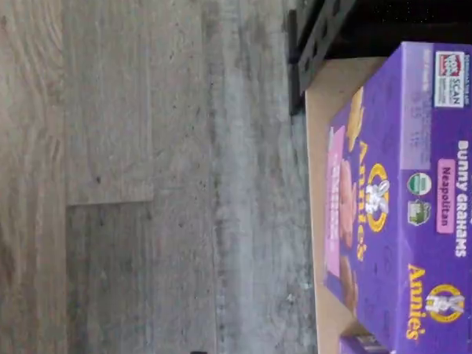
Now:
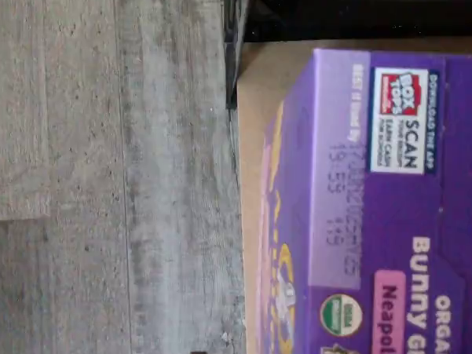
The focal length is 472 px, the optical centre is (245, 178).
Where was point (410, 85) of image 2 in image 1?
[455, 60]
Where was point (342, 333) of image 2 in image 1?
[420, 193]
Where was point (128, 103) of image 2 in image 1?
[213, 111]
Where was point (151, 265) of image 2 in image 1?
[231, 239]
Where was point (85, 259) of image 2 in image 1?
[179, 233]
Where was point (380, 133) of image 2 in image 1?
[439, 85]
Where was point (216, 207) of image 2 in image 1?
[282, 193]
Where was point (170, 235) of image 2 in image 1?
[245, 215]
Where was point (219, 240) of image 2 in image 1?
[284, 219]
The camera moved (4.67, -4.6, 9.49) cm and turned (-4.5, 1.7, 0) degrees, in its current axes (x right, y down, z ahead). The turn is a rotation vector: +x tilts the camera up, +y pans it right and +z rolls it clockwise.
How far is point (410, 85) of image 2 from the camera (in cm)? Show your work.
Match in image 1: (455, 60)
Lens distortion: small
Corrected for the turn = (455, 60) rotated by (4.5, -1.7, 0) degrees = (443, 22)
Shift in y = 22 - 85 = -63 px
Pixels from centre = 22 - 178 = -156 px
Depth = (focal length * move down - pixels from centre * move ahead) / shift = (472 * (-4.6) - (-156) * 9.49) / (-63) = (-2171.2 - (-1480.44)) / (-63) = -690.76 / (-63) = 11.0 cm
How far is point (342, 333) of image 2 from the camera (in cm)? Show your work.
Match in image 1: (420, 193)
Lens distortion: small
Corrected for the turn = (420, 193) rotated by (4.5, -1.7, 0) degrees = (404, 156)
Shift in y = 156 - 333 = -177 px
Pixels from centre = 156 - 178 = -22 px
Depth = (focal length * move down - pixels from centre * move ahead) / shift = (472 * (-4.6) - (-22) * 9.49) / (-177) = (-2171.2 - (-208.78)) / (-177) = -1962.42 / (-177) = 11.1 cm
